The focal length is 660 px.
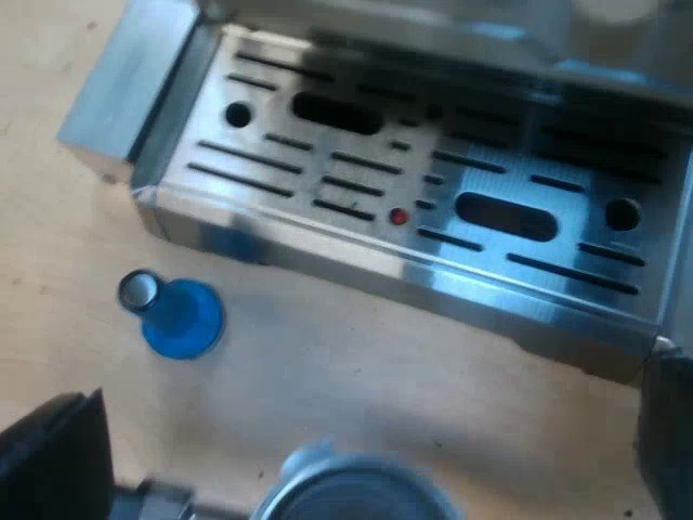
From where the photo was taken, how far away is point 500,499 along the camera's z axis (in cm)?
36.0

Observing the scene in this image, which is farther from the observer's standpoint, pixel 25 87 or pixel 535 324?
pixel 25 87

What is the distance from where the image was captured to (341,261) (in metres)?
0.360

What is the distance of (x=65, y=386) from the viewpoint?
0.411m

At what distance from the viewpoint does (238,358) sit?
1.325 feet

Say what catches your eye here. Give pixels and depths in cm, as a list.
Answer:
- blue tamper [173, 314]: 37.1 cm

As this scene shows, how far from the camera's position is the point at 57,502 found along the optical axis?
86 millimetres

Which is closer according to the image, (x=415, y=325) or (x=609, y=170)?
(x=609, y=170)

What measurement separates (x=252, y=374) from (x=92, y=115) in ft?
0.616

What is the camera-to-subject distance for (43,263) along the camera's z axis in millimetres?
440

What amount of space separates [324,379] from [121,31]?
0.257m

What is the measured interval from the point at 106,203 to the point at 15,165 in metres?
0.078

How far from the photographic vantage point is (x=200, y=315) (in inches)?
15.55

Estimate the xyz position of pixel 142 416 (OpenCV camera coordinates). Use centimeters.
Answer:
(-12.8, 8.7, 39.9)

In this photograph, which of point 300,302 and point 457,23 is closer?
point 457,23

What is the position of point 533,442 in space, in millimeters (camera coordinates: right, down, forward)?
(98, 94, 367)

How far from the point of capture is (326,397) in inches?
15.34

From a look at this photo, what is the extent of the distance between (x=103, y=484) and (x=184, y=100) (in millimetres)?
341
